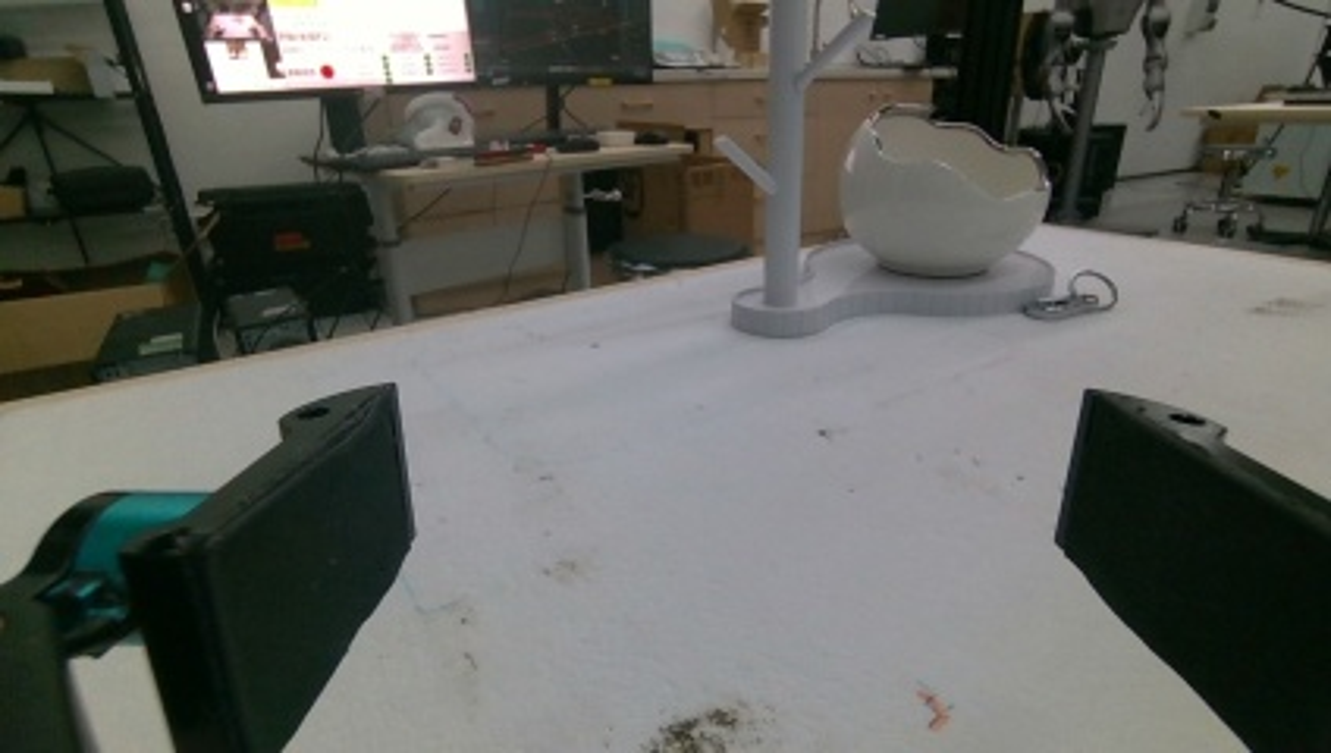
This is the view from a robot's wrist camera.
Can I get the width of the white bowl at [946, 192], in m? About 0.125 m
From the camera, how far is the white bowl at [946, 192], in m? About 0.407 m
